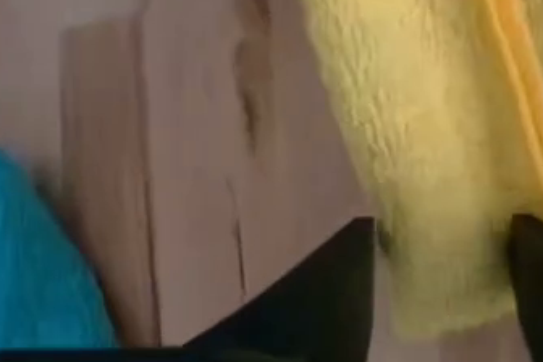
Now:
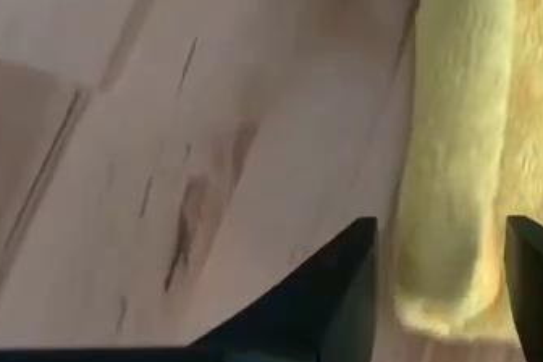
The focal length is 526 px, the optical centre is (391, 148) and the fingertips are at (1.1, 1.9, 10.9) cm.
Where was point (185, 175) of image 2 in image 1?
[229, 48]
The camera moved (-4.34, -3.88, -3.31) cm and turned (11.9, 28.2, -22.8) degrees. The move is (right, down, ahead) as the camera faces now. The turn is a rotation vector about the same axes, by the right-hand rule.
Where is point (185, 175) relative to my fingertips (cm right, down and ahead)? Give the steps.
Match in image 1: (229, 48)
Lens distortion: small
Corrected for the turn = (229, 48) rotated by (-11.9, -28.2, 22.8) degrees = (-65, 13)
Shift in x = -65 - 185 = -250 px
Pixels from centre = -65 - 391 = -456 px
Depth = (focal length * move right - pixels from centre * move ahead) / shift = (526 * (-4.34) - (-456) * (-3.31)) / (-250) = (-2282.84 - 1509.36) / (-250) = -3792.2 / (-250) = 15.2 cm
Right of the camera = (x - centre x) * depth / focal length = (185 - 391) * 15.2 / 526 = -6.0 cm
Down from the camera = (y - centre y) * depth / focal length = (175 - 148) * 15.2 / 526 = 0.8 cm
From the fingertips = (right, down, depth) - fingertips = (-6.0, 0.8, 15.2) - (1.1, 1.9, 10.9) = (-7.1, -1.1, 4.3) cm
If I closed now, would that point be between the fingertips? no
